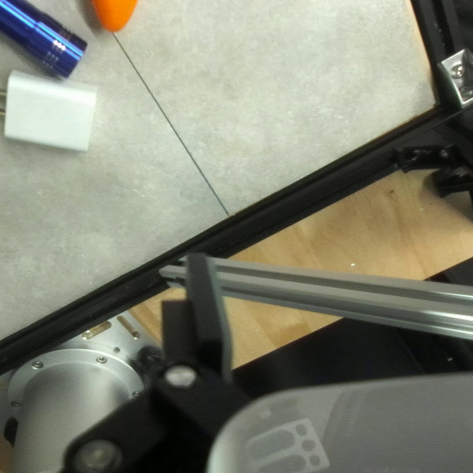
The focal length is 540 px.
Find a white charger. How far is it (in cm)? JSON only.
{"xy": [50, 104], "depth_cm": 32.2}
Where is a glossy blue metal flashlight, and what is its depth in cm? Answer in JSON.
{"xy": [27, 29], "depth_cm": 30.4}
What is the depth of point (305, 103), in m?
0.359
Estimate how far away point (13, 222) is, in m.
0.395
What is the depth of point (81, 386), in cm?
44.7
